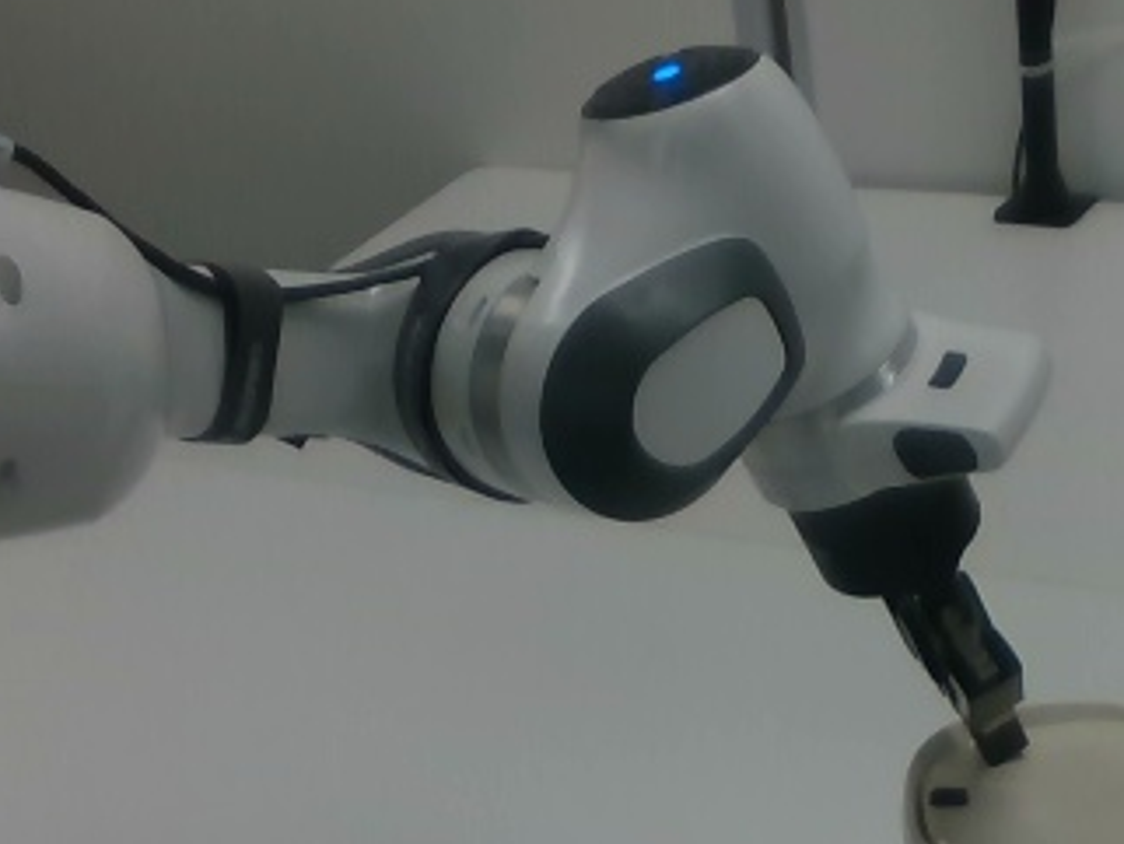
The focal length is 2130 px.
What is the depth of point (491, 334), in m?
0.763
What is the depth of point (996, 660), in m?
0.881
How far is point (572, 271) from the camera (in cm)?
75.0
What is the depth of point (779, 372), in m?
0.775
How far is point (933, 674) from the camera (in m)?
0.926
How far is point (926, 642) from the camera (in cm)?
91.6
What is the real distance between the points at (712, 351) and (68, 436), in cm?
23.6
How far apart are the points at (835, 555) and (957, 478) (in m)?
0.060
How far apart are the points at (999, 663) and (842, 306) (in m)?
0.169
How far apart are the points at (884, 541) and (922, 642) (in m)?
0.068
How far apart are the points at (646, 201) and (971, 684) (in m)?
0.250
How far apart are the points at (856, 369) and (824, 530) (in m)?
0.079
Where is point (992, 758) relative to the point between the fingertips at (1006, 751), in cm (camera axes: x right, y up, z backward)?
-0.8, -0.3, 1.0
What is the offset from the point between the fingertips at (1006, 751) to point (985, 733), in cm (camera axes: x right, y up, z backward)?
-1.3, 0.9, 2.7
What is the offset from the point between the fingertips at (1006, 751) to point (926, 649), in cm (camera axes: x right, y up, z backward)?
-4.3, 4.7, 6.3
